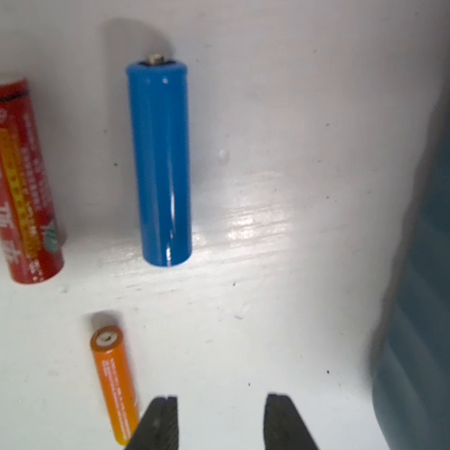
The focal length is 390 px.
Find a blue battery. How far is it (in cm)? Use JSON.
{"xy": [155, 76], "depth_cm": 8.3}
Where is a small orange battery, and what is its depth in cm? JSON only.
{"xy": [109, 352], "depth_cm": 11.7}
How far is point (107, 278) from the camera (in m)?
0.116
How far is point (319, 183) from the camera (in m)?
0.115
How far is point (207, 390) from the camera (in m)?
0.144
